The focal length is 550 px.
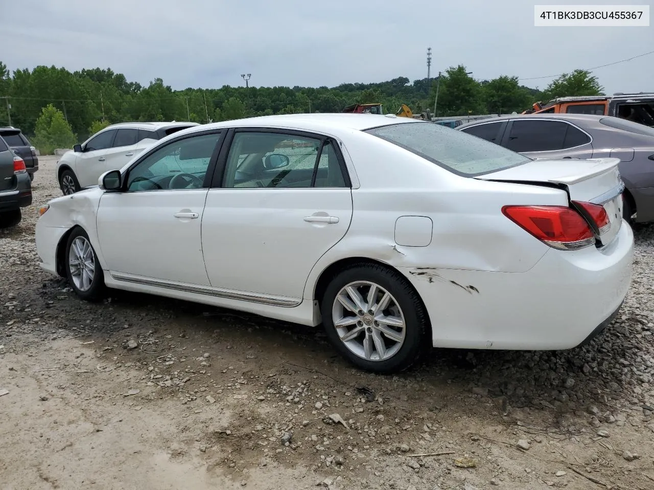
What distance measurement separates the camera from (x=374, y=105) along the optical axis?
25.9 m

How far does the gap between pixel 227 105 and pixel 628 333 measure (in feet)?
258

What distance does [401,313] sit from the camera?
314cm

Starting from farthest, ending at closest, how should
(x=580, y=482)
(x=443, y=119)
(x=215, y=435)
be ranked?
(x=443, y=119) → (x=215, y=435) → (x=580, y=482)

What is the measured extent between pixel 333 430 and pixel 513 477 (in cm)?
90

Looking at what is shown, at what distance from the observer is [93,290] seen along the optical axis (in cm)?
488

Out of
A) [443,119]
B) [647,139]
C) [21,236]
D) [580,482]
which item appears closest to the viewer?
[580,482]

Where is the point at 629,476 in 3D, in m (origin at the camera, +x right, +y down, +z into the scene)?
(1.33, 1.02, 2.43)

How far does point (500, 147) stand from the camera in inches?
160

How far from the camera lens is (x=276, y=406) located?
3.13m

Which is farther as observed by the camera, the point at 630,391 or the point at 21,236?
the point at 21,236

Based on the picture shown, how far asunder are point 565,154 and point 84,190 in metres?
5.44

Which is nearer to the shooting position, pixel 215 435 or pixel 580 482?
pixel 580 482

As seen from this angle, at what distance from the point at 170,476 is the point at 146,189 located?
2500mm

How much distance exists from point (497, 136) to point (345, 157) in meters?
4.82

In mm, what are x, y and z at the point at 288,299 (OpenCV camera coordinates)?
(-247, 353, 3586)

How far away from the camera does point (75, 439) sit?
288 centimetres

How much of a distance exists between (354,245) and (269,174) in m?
0.92

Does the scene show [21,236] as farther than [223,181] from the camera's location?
Yes

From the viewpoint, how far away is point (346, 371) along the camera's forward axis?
3482 mm

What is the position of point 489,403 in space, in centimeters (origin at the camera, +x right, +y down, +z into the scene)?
(90, 88, 306)

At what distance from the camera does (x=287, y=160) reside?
12.1 feet

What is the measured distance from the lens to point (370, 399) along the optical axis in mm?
3135
